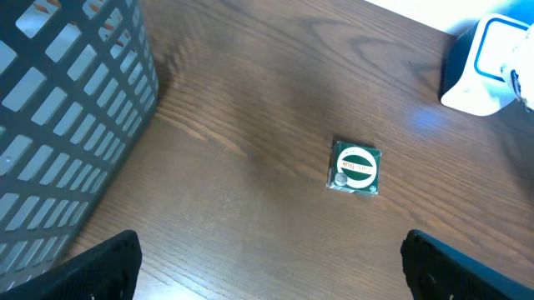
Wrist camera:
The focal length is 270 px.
Question: Align with the green Zam-Buk box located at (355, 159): left or right?
Answer: right

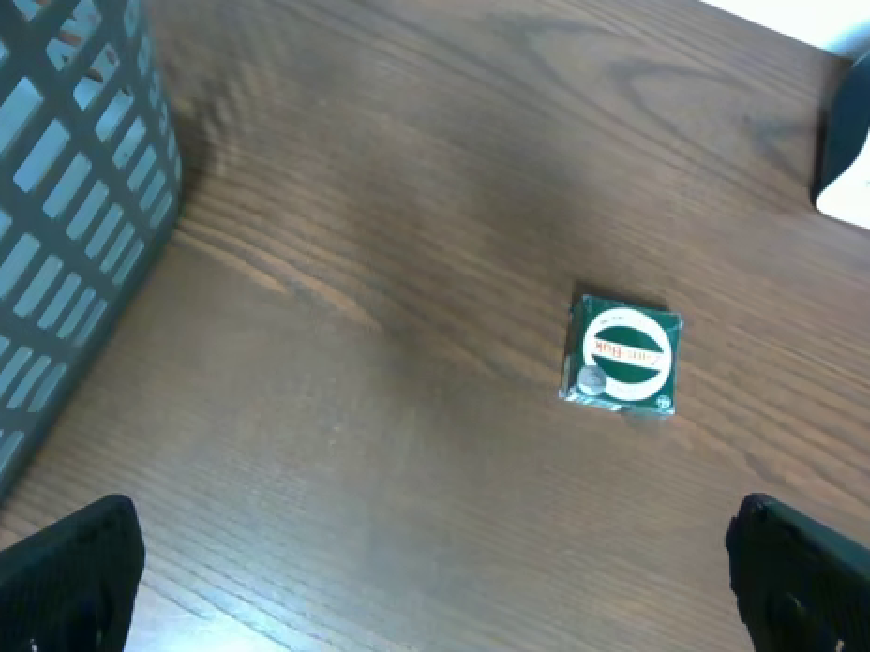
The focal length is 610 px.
Question: Align with the green Zam-Buk box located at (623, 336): left or right?
Answer: right

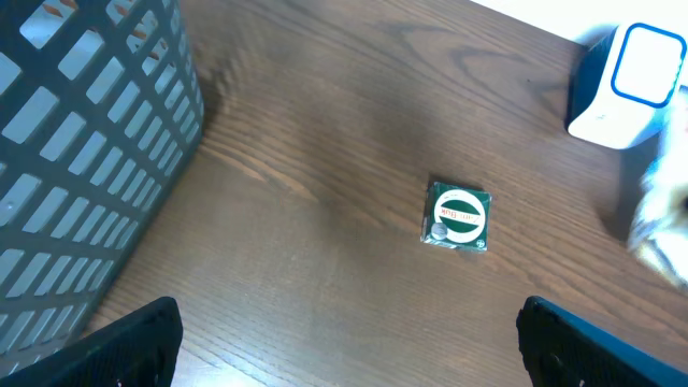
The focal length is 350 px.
Question: Align with the green Zam-Buk box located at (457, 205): left or right?
Answer: right

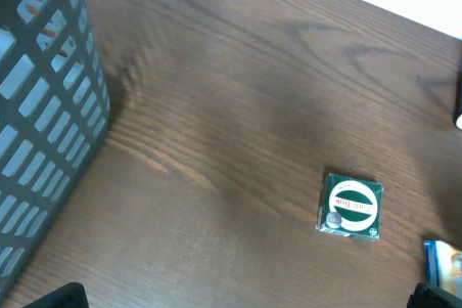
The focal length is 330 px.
Question: Align with the green Zam-Buk box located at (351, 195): left or right?
Answer: right

